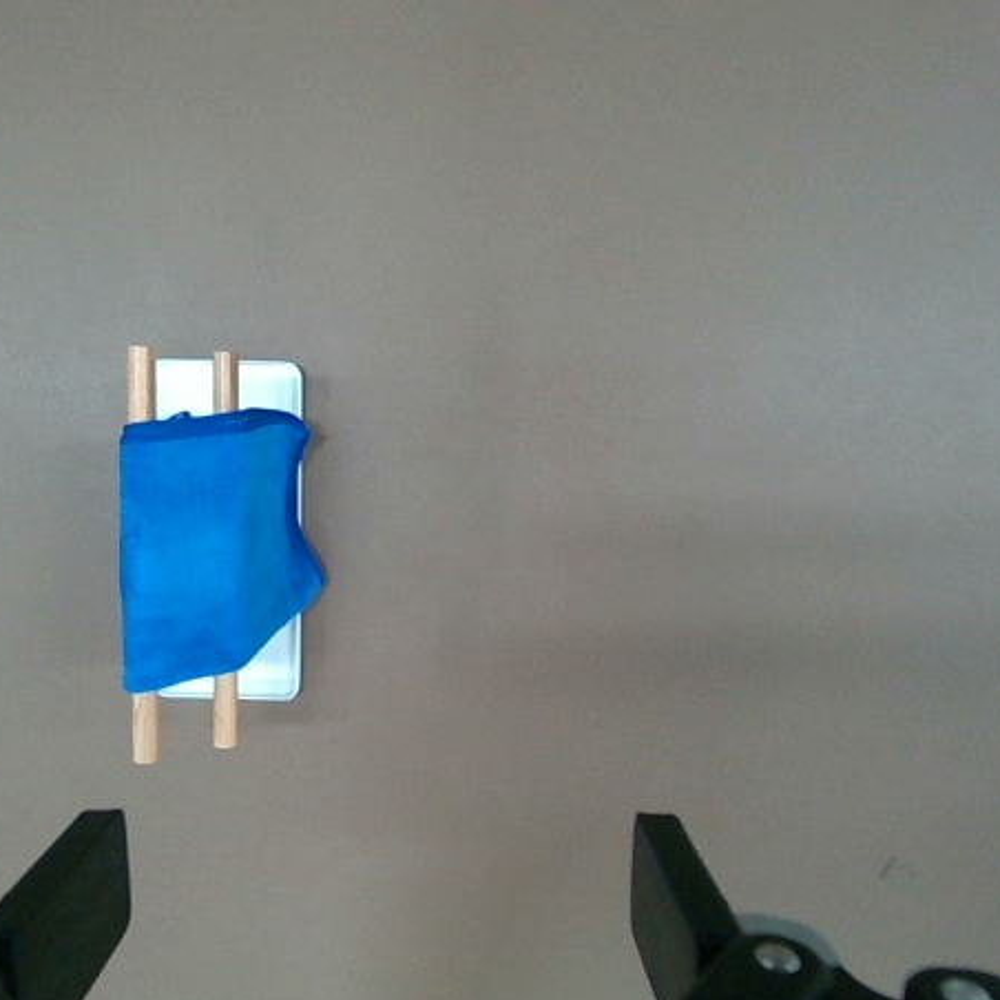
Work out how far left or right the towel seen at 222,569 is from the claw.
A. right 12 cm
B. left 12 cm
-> B.
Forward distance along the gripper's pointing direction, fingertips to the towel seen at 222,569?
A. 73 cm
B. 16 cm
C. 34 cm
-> C.
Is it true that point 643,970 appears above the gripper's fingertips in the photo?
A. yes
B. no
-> B.
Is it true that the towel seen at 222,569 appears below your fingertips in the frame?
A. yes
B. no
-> B.
